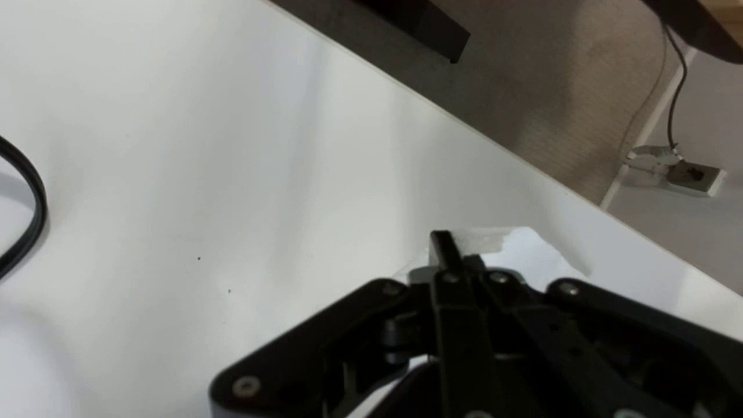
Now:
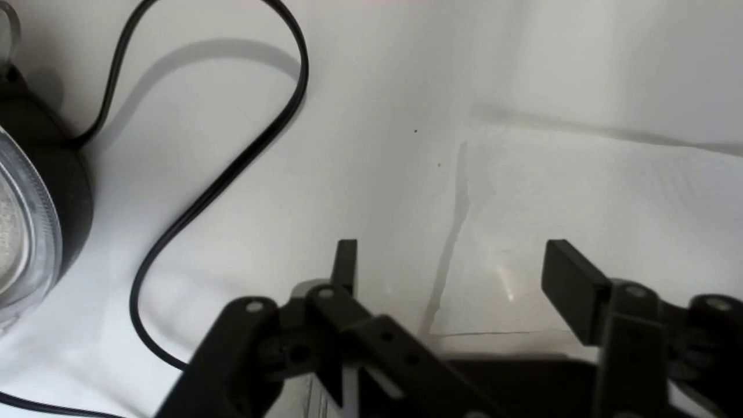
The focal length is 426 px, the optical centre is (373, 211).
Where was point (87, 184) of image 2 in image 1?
out of view
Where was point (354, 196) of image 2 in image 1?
[130, 337]
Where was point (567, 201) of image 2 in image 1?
hidden
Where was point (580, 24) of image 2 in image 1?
[364, 160]
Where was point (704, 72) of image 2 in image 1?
[468, 201]
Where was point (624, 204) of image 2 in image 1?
hidden
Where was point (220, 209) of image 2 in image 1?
out of view
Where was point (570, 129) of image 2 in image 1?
[364, 251]
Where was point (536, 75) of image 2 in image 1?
[327, 204]
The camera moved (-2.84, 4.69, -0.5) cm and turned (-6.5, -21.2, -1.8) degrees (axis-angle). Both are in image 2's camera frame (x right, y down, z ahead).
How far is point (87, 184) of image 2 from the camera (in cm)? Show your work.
In image 1: out of view, so can't triangulate
Depth by eye ≈ 26.1 cm
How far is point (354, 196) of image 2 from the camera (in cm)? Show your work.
In image 1: (130, 337)
Lens distortion: small
With the camera's turn undone = (130, 337) rotated by (6.5, 21.2, 1.8) degrees = (310, 269)
Disparity in y = 269 - 196 = 73 px
Pixels from centre = 269 - 211 = 58 px
Depth = (focal length · move down - pixels from centre · move ahead) / disparity = (426 · 4.69 - 58 · (-0.5)) / 73 = (1997.94 - (-29)) / 73 = 2026.94 / 73 = 27.8 cm
